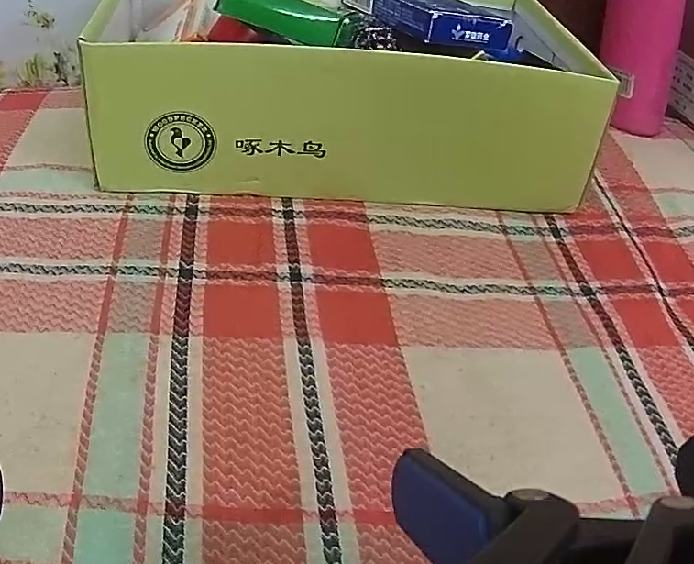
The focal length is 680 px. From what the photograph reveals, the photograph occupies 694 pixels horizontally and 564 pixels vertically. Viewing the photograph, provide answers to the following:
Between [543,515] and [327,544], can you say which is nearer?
[543,515]

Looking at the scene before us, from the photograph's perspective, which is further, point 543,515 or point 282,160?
point 282,160

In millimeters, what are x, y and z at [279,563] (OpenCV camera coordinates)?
(-19, 90, 204)

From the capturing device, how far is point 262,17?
0.313 meters

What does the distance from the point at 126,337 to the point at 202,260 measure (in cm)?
6.1

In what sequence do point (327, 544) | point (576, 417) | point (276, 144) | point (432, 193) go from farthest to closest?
1. point (432, 193)
2. point (276, 144)
3. point (576, 417)
4. point (327, 544)

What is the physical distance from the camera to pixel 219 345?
0.276 metres

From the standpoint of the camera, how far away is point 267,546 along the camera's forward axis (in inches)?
8.22

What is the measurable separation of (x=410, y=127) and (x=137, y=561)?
9.62 inches

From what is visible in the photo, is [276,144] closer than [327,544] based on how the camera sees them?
No

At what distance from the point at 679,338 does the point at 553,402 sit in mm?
102

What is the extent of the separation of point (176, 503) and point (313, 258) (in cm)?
14.9

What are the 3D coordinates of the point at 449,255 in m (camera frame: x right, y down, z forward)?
(0.053, -0.014, 0.350)

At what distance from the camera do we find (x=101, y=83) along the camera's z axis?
306 millimetres

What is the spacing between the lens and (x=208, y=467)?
0.228m

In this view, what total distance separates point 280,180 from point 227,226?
0.041m

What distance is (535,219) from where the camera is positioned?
0.390 meters

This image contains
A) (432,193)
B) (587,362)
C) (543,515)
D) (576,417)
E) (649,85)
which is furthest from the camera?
(649,85)

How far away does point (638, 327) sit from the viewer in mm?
328

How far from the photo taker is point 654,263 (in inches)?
14.86

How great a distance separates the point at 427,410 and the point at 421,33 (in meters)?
0.203

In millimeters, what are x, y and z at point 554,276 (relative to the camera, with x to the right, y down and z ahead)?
(111, -3, 352)

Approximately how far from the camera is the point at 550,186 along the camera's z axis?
1.246 ft
